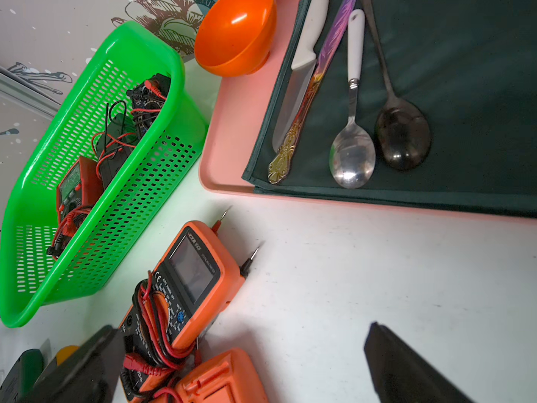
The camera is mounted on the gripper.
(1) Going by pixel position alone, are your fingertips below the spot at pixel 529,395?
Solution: no
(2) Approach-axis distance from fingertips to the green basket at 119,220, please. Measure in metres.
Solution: 0.203 metres
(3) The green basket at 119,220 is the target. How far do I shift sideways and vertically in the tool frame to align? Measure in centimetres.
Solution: 15.2 centimetres left, 8.1 centimetres down
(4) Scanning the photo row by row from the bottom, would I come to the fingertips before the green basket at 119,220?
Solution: yes
